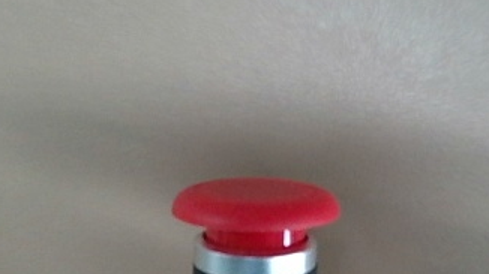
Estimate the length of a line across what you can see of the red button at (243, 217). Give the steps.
True size ≈ 4.0 cm
Endpoints: (177, 217), (336, 217)
Size in the image = 336 - 177 = 159 px
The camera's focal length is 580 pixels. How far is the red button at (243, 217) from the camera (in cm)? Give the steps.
Depth = focal length * true size / size in the image = 580 * 4.0 / 159 = 14.6 cm
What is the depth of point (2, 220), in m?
0.218
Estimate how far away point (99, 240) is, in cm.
21.7
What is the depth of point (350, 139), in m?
0.206
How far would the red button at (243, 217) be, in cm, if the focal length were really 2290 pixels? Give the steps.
Depth = focal length * true size / size in the image = 2290 * 4.0 / 159 = 57.6 cm
